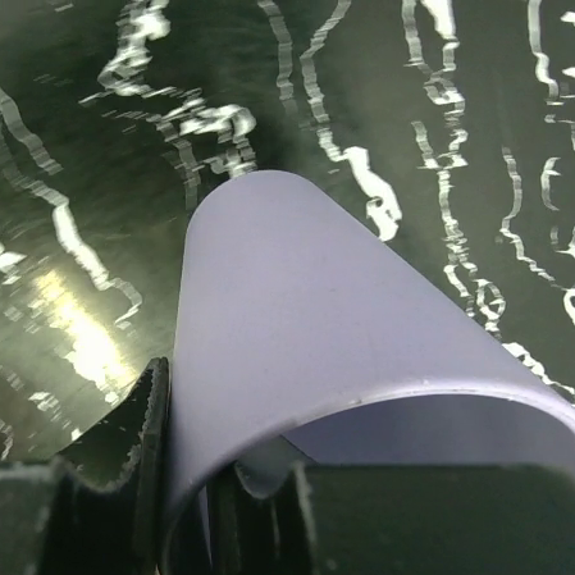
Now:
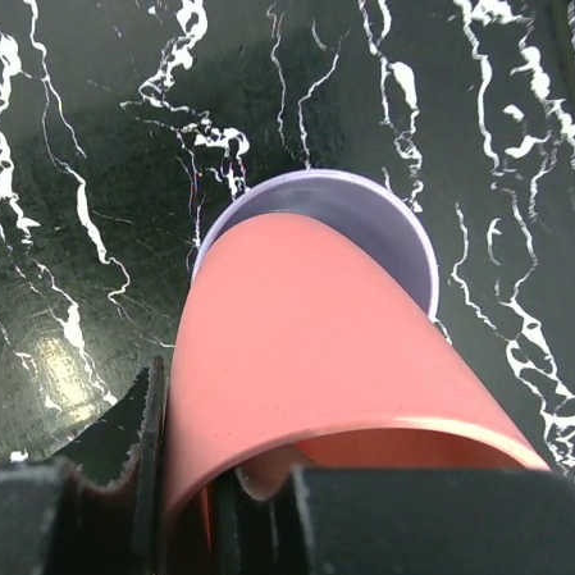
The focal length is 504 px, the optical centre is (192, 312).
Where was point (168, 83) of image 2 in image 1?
[136, 63]
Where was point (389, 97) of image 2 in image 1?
[420, 31]
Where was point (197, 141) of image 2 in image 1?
[185, 129]
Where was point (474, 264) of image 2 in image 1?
[528, 214]
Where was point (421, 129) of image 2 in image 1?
[462, 65]
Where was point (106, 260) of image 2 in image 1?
[106, 284]
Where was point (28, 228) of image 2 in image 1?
[10, 265]
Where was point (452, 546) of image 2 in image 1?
on the gripper
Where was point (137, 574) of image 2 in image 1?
on the gripper
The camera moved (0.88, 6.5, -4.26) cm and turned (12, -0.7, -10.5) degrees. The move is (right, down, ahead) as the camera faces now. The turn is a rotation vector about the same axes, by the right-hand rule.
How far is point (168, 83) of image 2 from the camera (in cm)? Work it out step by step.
Same point in image 1: (136, 63)
Lens distortion: small
With the camera's turn undone = (136, 63) rotated by (-12, 0.7, 10.5) degrees = (180, 178)
Disparity in y = 178 − 83 = 95 px
Pixels from centre = 178 − 312 = -134 px
Depth = (focal length × move down − pixels from centre × move ahead) / disparity = (504 × 6.5 − (-134) × (-4.26)) / 95 = (3276 − 570.84) / 95 = 2705.16 / 95 = 28.5 cm
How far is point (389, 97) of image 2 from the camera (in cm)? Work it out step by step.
Same point in image 1: (420, 31)
Lens distortion: small
With the camera's turn undone = (420, 31) rotated by (-12, 0.7, 10.5) degrees = (444, 197)
Disparity in y = 197 − 97 = 100 px
Pixels from centre = 197 − 312 = -115 px
Depth = (focal length × move down − pixels from centre × move ahead) / disparity = (504 × 6.5 − (-115) × (-4.26)) / 100 = (3276 − 489.9) / 100 = 2786.1 / 100 = 27.9 cm
